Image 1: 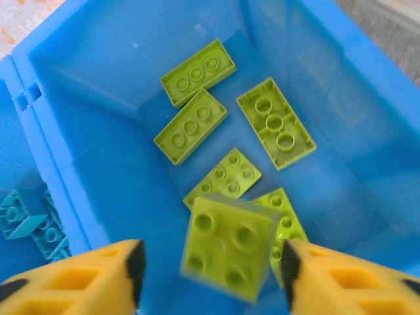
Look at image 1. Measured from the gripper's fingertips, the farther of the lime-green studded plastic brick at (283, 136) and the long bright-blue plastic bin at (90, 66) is the long bright-blue plastic bin.
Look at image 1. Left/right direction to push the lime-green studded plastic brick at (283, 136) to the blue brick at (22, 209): left.
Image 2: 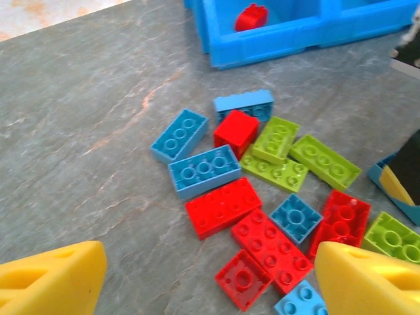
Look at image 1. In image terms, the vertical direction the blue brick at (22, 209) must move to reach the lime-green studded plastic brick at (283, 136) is up.
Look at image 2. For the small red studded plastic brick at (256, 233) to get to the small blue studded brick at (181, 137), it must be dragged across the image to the left.
